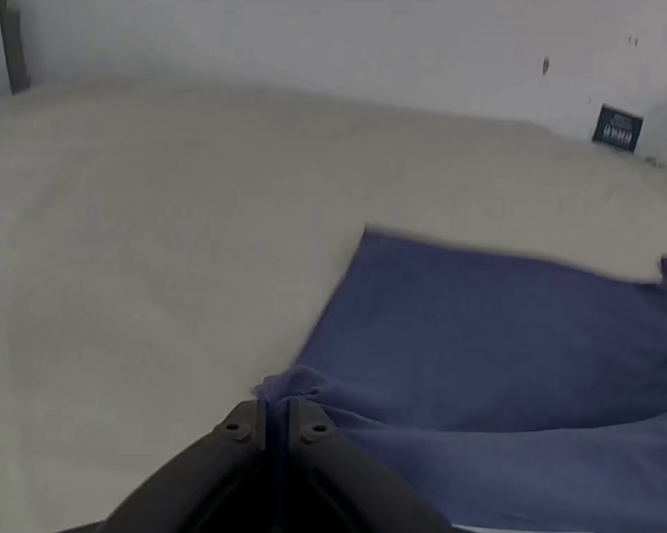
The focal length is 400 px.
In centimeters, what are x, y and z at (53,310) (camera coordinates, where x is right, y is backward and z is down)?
(-26.0, -31.3, 4.7)

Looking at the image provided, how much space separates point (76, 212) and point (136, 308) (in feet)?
0.653

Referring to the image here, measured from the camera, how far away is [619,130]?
99.6 cm

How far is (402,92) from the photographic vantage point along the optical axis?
3.286 ft

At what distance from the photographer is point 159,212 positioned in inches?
17.78

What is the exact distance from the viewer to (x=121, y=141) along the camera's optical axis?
59.3 cm

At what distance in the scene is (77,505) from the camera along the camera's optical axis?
199 millimetres

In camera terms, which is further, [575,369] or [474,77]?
[474,77]

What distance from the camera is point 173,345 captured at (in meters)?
0.315

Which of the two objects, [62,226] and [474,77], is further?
[474,77]

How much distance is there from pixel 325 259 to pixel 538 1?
95.2 cm

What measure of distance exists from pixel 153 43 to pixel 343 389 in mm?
1086

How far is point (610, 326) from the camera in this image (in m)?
0.406

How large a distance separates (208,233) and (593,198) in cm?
68.8

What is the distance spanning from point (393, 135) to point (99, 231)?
55.8 cm

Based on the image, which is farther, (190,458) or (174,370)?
(174,370)

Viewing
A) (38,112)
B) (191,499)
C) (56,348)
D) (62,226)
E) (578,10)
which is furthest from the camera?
(578,10)

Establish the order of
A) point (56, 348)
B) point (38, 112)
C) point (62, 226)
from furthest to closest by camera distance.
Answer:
point (38, 112) → point (62, 226) → point (56, 348)

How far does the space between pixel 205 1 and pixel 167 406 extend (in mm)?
1020

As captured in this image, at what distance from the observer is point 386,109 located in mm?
903

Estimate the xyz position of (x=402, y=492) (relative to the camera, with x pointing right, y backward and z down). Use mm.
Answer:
(15, -73, 46)

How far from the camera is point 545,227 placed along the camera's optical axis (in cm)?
54.9

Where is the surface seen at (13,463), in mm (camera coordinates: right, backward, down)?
(-222, -203, 151)
